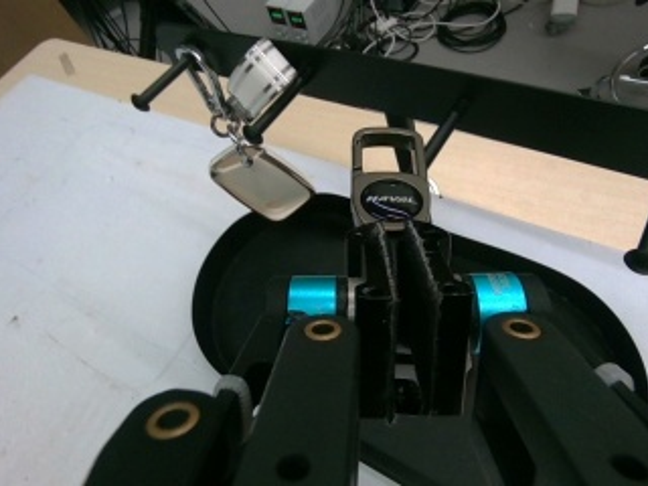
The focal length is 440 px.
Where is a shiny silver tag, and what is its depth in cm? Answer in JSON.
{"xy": [272, 189], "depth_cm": 28.7}
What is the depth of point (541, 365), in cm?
6.1
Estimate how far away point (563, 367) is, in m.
0.061
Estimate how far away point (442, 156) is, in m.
0.398
